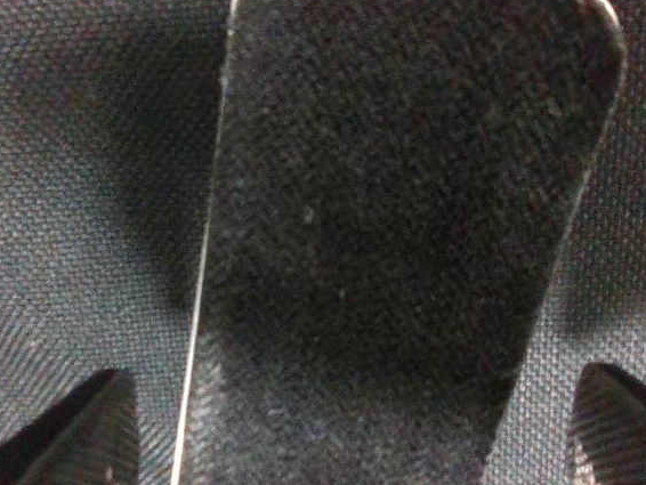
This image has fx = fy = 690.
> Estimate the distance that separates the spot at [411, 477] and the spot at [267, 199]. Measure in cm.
5.5 cm
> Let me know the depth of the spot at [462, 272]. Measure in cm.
10.4 cm
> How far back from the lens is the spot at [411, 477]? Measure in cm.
11.9 cm
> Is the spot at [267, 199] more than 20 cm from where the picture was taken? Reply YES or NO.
NO
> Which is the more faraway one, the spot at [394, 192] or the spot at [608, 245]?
The spot at [608, 245]
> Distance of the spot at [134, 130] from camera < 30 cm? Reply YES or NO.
YES
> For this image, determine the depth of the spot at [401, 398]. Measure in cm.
11.4 cm
